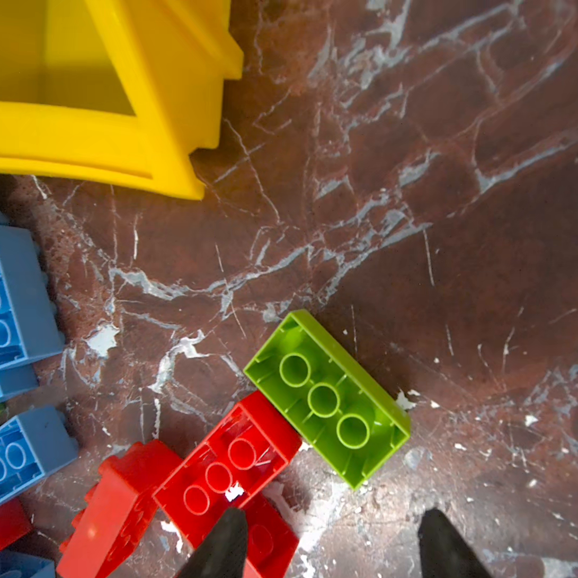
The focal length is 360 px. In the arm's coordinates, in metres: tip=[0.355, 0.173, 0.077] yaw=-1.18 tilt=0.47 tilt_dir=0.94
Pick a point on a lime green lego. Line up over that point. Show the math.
Lime green lego: pixel (325, 393)
Spot straight below the gripper: (362, 446)
Error right in the picture ≈ -0.017 m
Error up in the picture ≈ 0.018 m
Picture right, in the arm's axes = (cos(yaw), sin(yaw)) = (cos(-1.18), sin(-1.18)) = (0.381, -0.925)
Picture up, in the arm's axes = (-sin(yaw), cos(yaw)) = (0.925, 0.381)
Move = error right × picture right + error up × picture up = -0.017 × (0.381, -0.925) + 0.018 × (0.925, 0.381) = (0.010, 0.023) m
Target = tip + move = (0.355, 0.173) + (0.010, 0.023) = (0.365, 0.196) m
Distance to move = √(0.010² + 0.023²) = 0.025 m
Already lined up (within 0.02 m)? 0.025 ≥ 0.02, so no
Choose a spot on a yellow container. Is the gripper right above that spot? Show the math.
Yellow container: pixel (78, 89)
Spot straight below the gripper: (362, 446)
Error right in the picture ≈ -0.145 m
Error up in the picture ≈ 0.149 m
Picture right, in the arm's axes = (cos(yaw), sin(yaw)) = (cos(-1.18), sin(-1.18)) = (0.381, -0.925)
Picture up, in the arm's axes = (-sin(yaw), cos(yaw)) = (0.925, 0.381)
Move = error right × picture right + error up × picture up = -0.145 × (0.381, -0.925) + 0.149 × (0.925, 0.381) = (0.083, 0.191) m
Target = tip + move = (0.355, 0.173) + (0.083, 0.191) = (0.438, 0.364) m
Distance to move = √(0.083² + 0.191²) = 0.208 m
Lined up (within 0.02 m)? 0.208 ≥ 0.02, so no
